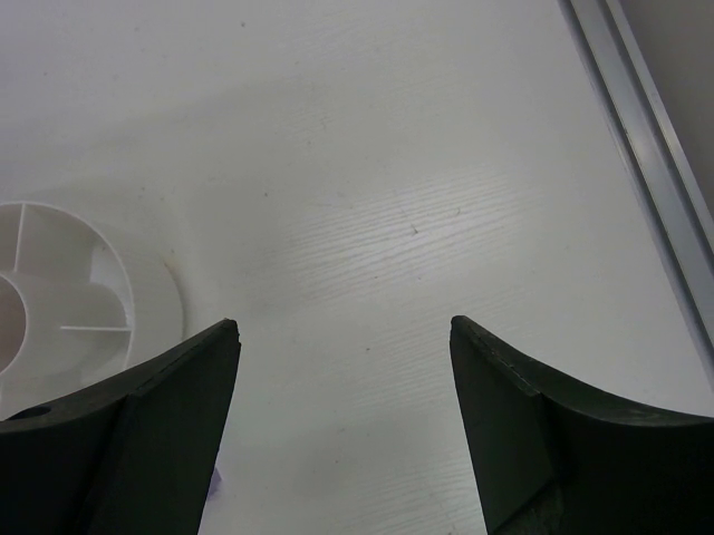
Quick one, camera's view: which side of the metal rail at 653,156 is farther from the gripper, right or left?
right
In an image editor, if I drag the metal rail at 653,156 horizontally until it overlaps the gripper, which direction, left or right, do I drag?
left
